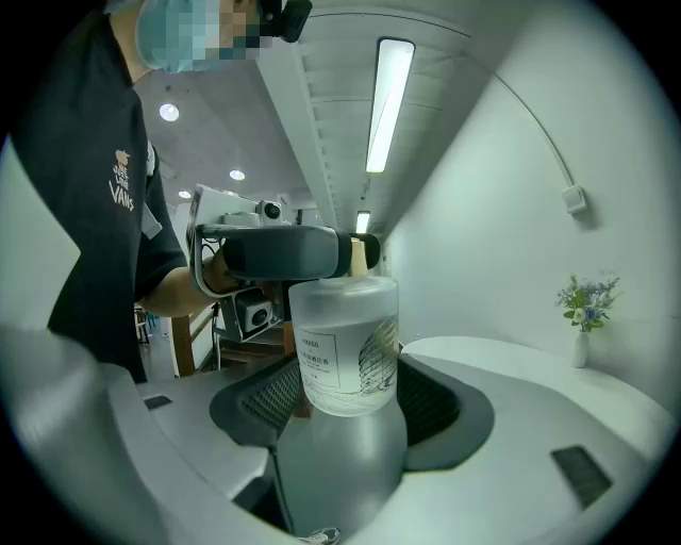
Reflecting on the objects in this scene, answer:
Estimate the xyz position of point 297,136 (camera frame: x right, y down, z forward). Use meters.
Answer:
(-0.423, -1.277, 1.216)

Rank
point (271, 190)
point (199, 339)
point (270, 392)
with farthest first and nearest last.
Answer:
point (271, 190), point (199, 339), point (270, 392)

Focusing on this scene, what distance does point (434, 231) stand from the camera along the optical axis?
1572 millimetres

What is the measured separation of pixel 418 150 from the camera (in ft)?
5.24

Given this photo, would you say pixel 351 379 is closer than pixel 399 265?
Yes

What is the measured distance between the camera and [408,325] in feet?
8.13

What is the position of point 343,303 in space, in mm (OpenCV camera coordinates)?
(0, 15, 75)

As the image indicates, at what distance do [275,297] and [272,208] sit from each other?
3.67 inches

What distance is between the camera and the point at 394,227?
3.19 meters

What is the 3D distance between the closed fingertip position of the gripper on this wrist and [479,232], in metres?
1.28

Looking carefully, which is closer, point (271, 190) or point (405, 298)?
point (405, 298)

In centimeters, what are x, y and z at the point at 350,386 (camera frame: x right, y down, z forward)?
(0.5, 6.4, 7.9)

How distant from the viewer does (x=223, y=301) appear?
0.13 m

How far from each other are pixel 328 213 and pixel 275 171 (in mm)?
1400

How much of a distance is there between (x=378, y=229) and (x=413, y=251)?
211.9cm

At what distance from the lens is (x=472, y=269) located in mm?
988

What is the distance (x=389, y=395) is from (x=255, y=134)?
3.07 m

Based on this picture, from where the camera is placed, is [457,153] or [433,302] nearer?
[457,153]

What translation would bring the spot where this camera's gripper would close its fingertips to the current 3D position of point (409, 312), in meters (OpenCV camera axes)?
(1.079, 0.587, 2.333)

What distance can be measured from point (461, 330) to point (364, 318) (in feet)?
4.81

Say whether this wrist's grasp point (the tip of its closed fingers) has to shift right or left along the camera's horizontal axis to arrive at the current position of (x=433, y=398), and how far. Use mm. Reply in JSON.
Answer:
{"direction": "right", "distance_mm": 52}

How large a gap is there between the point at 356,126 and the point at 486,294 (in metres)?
1.90

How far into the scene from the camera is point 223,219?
0.394 ft

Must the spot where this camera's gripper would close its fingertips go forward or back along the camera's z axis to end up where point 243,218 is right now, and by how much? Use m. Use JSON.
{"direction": "forward", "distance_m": 0.022}

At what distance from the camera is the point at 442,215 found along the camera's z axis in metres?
1.39

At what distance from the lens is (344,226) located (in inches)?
164.39

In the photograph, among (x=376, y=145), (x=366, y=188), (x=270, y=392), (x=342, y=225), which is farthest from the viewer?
(x=342, y=225)
